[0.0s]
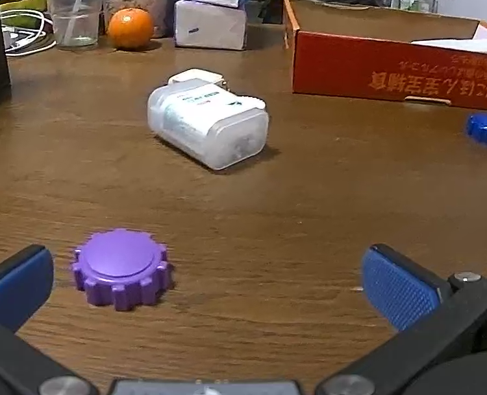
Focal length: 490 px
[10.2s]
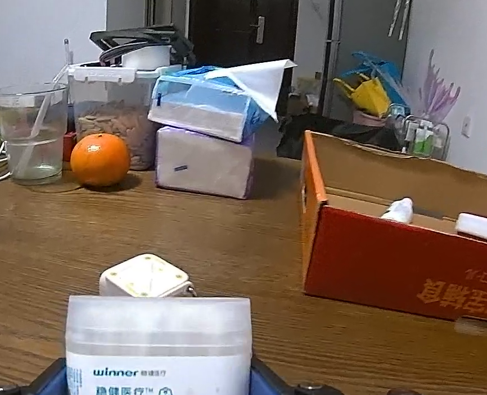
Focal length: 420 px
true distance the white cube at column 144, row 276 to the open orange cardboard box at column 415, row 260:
183 mm
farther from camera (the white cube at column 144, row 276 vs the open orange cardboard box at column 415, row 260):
The open orange cardboard box
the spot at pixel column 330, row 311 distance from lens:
286 mm
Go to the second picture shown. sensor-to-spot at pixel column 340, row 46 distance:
2819 mm
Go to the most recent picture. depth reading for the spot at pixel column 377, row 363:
241 mm
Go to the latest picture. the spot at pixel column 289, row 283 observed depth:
313 mm
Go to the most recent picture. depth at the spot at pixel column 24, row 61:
2507 mm
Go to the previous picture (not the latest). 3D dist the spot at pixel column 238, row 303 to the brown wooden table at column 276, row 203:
103 mm
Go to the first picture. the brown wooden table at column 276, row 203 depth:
346 mm
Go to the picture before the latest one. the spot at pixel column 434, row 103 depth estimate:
531 mm
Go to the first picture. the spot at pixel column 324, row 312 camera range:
259 mm
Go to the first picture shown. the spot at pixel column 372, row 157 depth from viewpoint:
412 mm
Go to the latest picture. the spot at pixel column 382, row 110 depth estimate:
2485 mm
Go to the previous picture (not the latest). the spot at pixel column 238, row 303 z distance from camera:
262 mm
